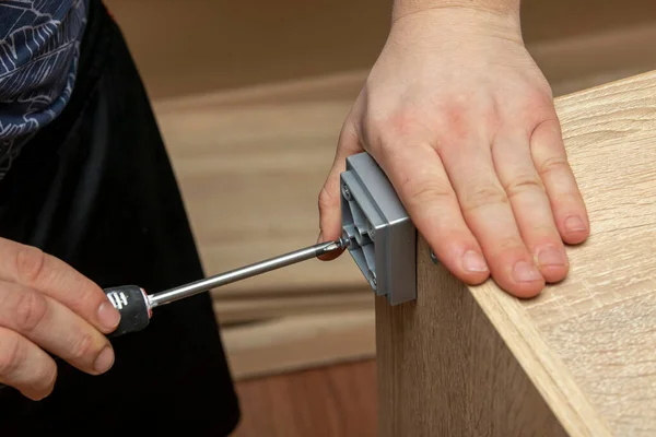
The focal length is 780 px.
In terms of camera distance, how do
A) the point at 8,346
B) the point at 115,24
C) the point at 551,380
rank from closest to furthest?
the point at 551,380 → the point at 8,346 → the point at 115,24

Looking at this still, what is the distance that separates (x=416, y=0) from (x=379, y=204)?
0.56 feet

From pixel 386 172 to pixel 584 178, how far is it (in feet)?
0.30

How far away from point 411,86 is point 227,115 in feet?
1.94

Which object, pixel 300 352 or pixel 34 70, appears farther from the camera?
pixel 300 352

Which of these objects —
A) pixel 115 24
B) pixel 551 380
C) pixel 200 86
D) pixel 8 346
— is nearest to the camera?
pixel 551 380

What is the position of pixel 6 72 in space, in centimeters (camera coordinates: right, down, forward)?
(-19, -9, 46)

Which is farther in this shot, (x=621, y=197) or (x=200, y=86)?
(x=200, y=86)

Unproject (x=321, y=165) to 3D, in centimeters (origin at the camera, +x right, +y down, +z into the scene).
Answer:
(-1, -7, 100)

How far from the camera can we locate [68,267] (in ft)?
1.47

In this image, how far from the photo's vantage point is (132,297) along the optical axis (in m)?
0.43

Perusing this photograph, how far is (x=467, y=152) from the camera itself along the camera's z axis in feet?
1.22

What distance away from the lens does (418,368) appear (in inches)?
15.9

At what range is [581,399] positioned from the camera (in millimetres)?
275

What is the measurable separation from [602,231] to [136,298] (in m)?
0.24

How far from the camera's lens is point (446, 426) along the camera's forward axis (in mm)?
391

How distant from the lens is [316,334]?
3.50ft

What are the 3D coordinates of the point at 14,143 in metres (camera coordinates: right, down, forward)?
(-0.21, -0.05, 0.52)

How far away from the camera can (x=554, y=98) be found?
1.36ft

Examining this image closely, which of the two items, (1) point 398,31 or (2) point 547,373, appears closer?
(2) point 547,373

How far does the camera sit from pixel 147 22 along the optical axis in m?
0.92

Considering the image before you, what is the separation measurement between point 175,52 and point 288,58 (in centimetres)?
14

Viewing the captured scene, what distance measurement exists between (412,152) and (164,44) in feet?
2.06
